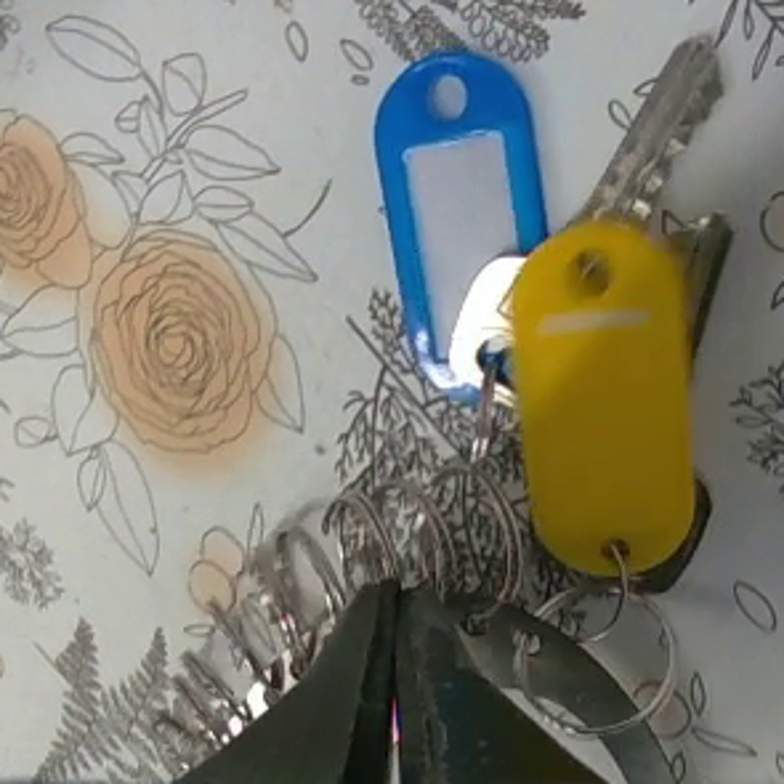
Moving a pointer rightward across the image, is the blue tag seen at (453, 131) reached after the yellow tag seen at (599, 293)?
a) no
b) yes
a) no
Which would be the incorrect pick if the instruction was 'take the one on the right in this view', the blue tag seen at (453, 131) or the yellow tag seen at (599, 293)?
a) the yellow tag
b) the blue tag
b) the blue tag
